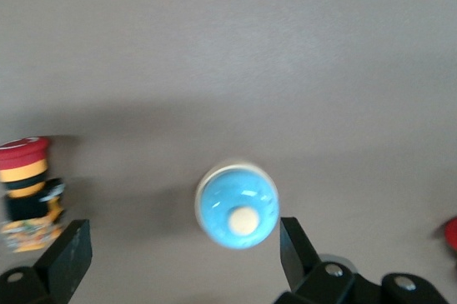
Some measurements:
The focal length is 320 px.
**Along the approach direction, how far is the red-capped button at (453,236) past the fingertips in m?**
0.088

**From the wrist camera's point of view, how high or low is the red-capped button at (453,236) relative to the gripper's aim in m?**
down: 0.056

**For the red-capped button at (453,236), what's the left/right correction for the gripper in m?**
right: 0.212

